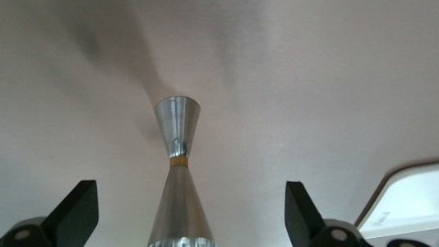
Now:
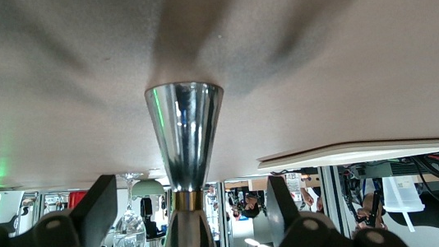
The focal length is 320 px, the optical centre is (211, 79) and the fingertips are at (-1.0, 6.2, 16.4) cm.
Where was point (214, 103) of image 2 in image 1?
[192, 112]
